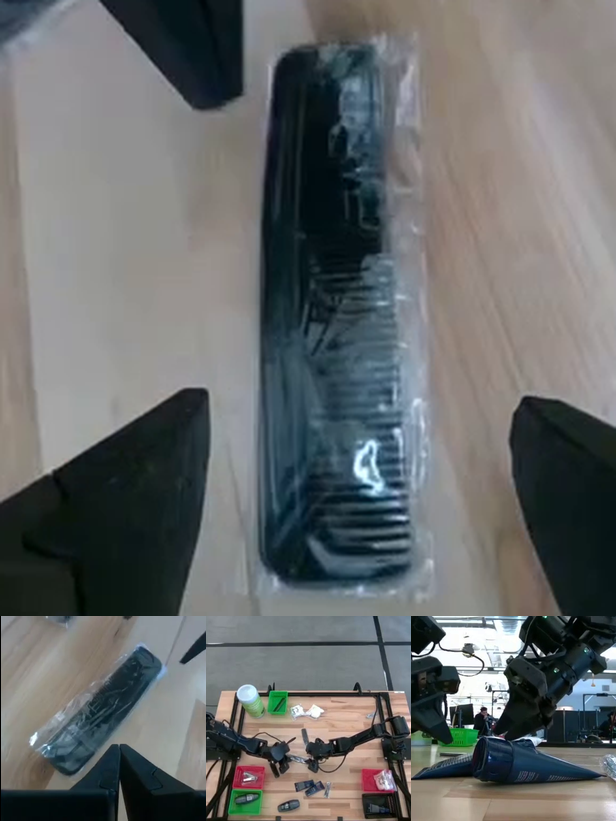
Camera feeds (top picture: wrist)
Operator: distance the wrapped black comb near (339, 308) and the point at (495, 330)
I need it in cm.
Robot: Roughly 3cm.
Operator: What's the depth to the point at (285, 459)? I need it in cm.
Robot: Roughly 14cm.
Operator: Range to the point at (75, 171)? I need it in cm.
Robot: Roughly 18cm.
